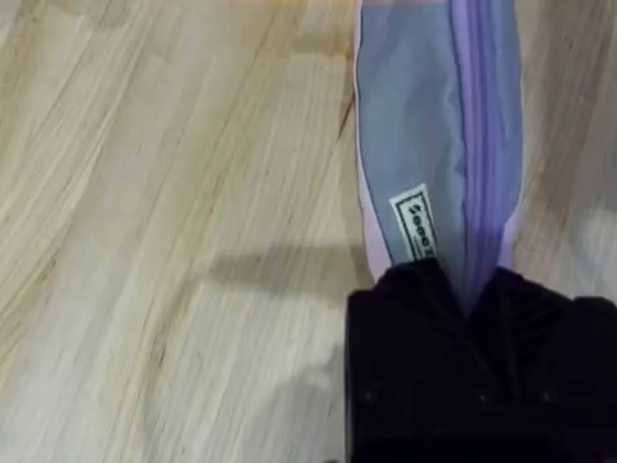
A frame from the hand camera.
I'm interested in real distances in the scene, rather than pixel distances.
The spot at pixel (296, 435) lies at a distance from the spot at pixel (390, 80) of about 18.6 centimeters.
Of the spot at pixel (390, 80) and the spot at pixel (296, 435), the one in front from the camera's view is the spot at pixel (390, 80).
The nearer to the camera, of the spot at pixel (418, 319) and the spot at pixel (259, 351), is the spot at pixel (418, 319).
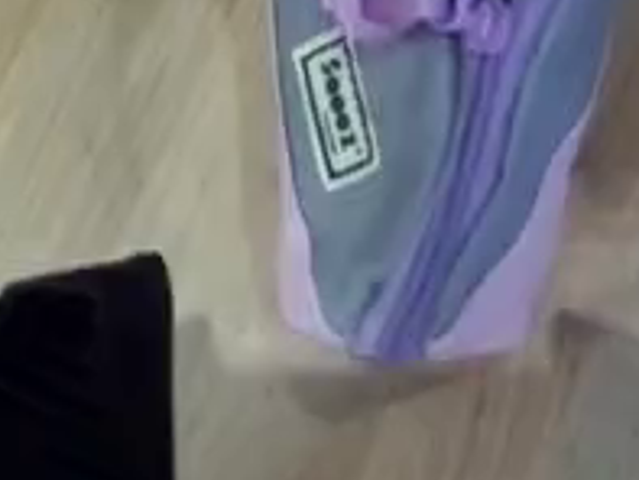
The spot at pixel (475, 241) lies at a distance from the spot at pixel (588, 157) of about 9.3 centimeters.
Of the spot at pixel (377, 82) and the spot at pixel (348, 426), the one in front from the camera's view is the spot at pixel (377, 82).
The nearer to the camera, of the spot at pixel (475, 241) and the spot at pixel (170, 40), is the spot at pixel (475, 241).
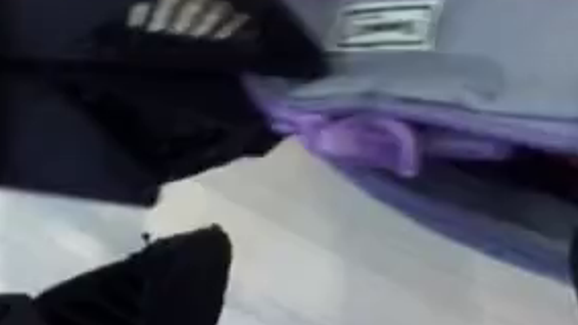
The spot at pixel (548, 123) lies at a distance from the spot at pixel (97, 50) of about 13.3 centimeters.
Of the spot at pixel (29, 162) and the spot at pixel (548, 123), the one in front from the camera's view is the spot at pixel (548, 123).
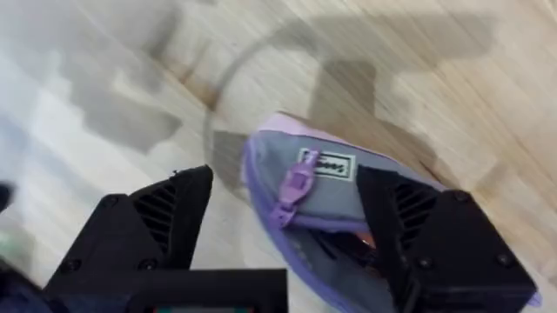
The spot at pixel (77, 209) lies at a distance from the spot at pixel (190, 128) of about 15.1 centimeters.
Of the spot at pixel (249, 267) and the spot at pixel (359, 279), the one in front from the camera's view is the spot at pixel (359, 279).
